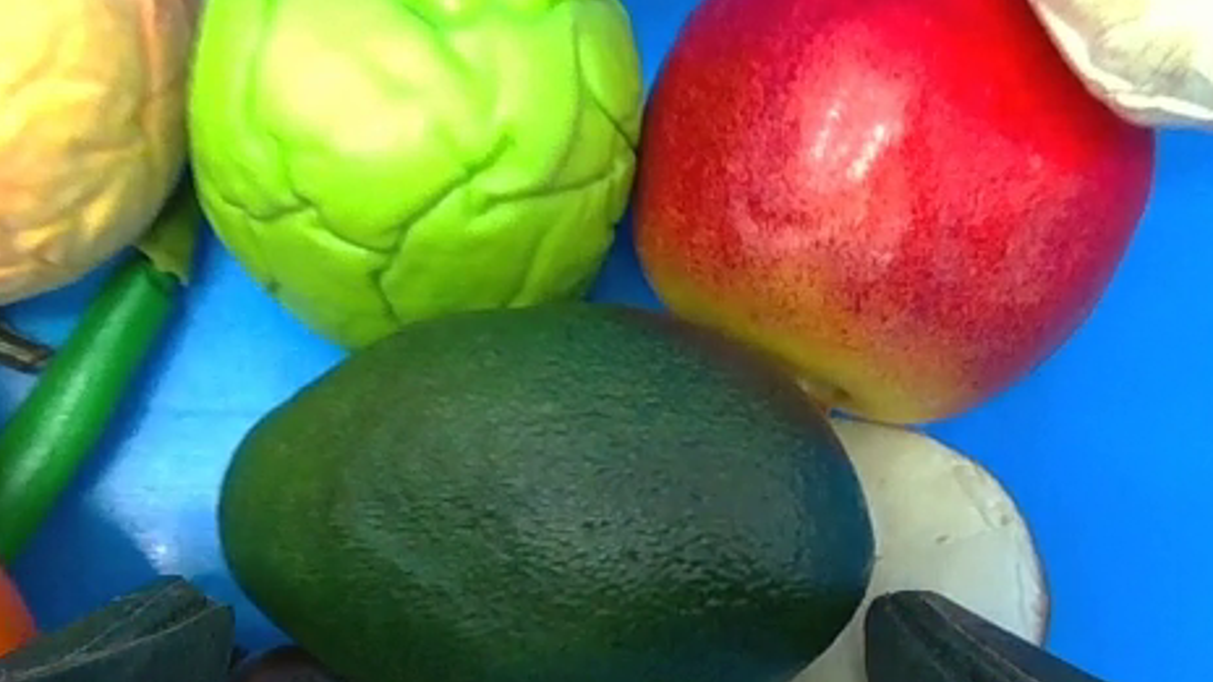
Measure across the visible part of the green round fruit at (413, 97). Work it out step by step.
Actual size ≈ 6.0 cm
Endpoints: (192, 148), (633, 48)
Apparent size = √((633 − 192)² + (148 − 48)²) = 452 px
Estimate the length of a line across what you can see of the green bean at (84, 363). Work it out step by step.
Actual size ≈ 1.3 cm
Endpoints: (59, 346), (127, 393)
Apparent size = √((127 − 59)² + (393 − 346)²) = 83 px
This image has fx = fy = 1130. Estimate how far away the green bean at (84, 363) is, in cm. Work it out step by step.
Depth = focal length × actual size / apparent size = 1130 × 1.3 / 83 = 17.7 cm
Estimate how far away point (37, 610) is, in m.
0.185
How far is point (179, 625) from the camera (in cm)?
13.0
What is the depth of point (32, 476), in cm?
17.3
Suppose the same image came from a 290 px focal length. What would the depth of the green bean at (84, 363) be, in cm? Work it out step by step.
Depth = focal length × actual size / apparent size = 290 × 1.3 / 83 = 4.5 cm
